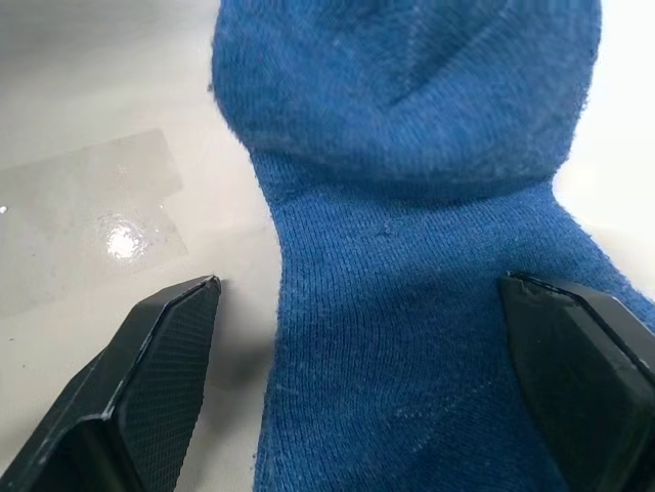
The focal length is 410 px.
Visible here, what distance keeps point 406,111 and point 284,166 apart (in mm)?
31

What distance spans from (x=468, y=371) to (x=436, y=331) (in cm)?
1.1

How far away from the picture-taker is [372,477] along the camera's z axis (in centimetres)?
7.9

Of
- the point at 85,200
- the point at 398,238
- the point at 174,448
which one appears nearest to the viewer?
the point at 174,448

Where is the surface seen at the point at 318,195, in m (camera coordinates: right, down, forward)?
(-0.001, -0.013, 0.100)

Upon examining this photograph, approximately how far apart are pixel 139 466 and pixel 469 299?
7.4 cm

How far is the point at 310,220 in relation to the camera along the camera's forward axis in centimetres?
9.9

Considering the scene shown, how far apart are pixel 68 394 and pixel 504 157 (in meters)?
0.096

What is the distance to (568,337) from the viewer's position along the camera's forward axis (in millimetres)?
70

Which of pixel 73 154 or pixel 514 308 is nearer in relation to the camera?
pixel 514 308

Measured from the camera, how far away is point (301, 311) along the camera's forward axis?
91 millimetres

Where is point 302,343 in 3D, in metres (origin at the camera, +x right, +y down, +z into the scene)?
(-0.005, 0.022, 0.089)

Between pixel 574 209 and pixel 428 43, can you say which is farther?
pixel 574 209

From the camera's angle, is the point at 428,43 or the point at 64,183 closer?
the point at 428,43

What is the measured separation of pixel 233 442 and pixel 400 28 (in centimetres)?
9.7

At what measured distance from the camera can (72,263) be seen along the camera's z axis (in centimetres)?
10.8

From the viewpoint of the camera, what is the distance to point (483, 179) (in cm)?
9.5

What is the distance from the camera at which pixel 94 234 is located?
113 mm

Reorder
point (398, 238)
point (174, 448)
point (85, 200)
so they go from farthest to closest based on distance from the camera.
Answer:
point (85, 200), point (398, 238), point (174, 448)

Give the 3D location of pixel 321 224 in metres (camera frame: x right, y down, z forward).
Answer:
(0.000, -0.005, 0.098)

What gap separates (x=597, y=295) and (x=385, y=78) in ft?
0.194

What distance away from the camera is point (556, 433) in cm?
7.2

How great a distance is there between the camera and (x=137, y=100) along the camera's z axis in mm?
145
